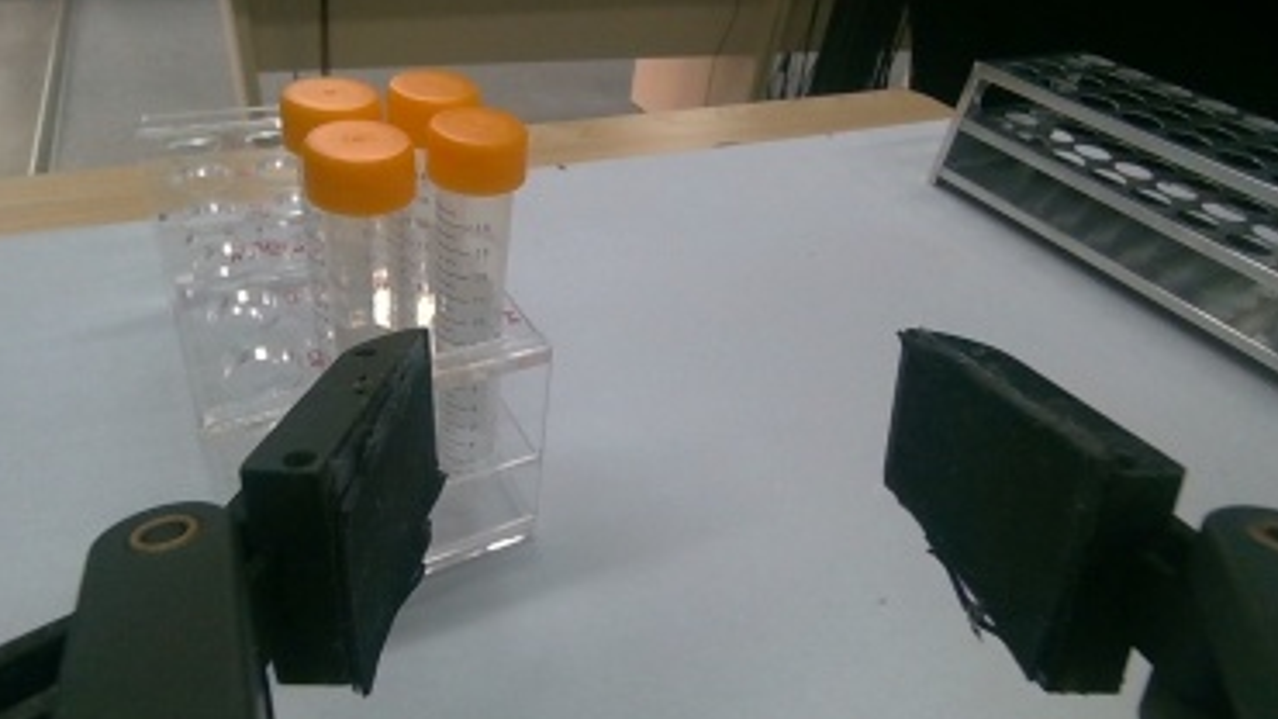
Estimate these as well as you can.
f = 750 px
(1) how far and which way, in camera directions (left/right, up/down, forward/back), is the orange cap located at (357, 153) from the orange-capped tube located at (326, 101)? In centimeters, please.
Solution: 1.2 centimeters right, 1.6 centimeters down, 1.7 centimeters back.
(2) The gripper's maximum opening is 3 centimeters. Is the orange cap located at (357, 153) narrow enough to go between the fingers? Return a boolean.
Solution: True
